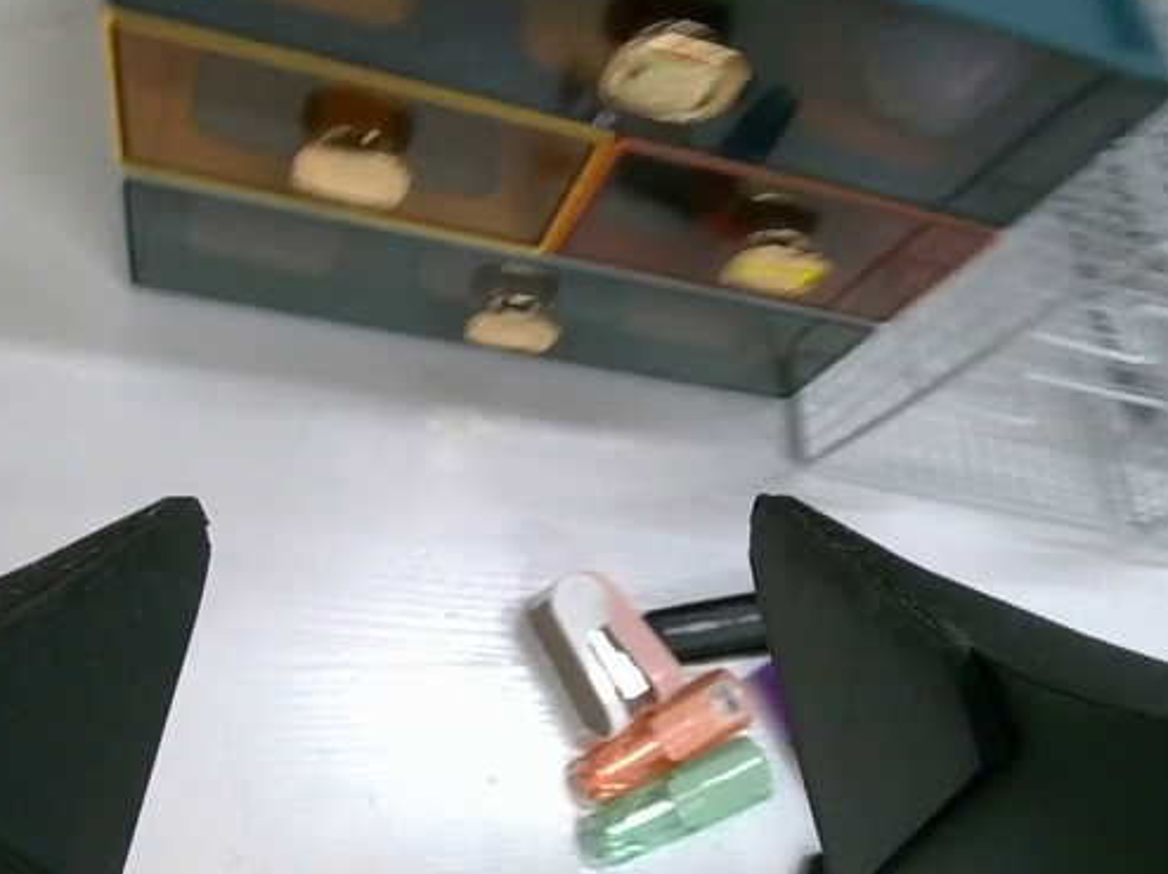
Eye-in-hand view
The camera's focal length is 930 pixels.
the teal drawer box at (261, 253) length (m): 0.321
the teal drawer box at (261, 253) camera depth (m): 0.374
